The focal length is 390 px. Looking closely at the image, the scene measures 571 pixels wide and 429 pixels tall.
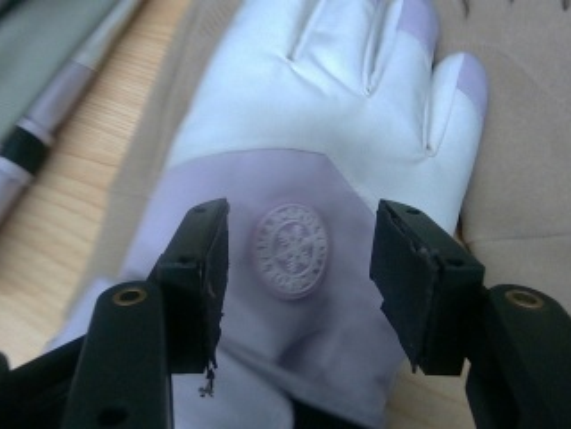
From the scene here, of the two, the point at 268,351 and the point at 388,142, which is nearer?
the point at 268,351

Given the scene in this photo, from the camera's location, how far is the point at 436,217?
5.36 inches

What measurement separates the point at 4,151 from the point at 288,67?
126 millimetres

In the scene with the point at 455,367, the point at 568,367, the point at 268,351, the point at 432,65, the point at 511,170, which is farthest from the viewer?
the point at 432,65

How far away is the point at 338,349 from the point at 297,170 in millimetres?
56

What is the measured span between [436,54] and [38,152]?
0.189 metres

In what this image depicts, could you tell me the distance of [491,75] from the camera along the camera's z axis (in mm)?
171

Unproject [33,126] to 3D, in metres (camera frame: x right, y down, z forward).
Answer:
(-0.114, -0.040, 0.167)

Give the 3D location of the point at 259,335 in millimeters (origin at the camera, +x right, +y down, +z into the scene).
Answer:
(-7, 30, 97)

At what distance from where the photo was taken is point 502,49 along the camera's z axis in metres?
0.175

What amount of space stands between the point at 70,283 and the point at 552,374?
16.7 cm

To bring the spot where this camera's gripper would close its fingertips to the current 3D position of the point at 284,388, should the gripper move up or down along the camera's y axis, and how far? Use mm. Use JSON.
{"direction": "down", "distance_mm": 37}

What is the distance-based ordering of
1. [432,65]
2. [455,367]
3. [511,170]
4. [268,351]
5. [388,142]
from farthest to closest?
[432,65], [511,170], [388,142], [268,351], [455,367]

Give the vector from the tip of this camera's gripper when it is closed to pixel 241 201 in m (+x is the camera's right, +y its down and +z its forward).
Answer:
(-0.016, -0.011, 0.008)

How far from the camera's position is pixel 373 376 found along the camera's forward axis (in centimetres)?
10.1

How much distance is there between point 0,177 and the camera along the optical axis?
157 mm

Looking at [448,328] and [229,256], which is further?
[229,256]

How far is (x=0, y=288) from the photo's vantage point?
161mm

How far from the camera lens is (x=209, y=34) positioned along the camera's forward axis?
20.5cm

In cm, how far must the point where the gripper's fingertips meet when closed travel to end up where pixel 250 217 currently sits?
1.6

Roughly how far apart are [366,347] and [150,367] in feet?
0.219

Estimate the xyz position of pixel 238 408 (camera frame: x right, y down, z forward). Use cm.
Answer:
(-1.1, 4.6, 9.1)

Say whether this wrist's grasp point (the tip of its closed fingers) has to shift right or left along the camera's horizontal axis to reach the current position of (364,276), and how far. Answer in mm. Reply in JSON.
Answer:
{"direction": "right", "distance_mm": 20}

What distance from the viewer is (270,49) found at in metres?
0.140

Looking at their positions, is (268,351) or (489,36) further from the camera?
(489,36)

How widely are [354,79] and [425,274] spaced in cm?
8.9

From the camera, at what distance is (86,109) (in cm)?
19.2
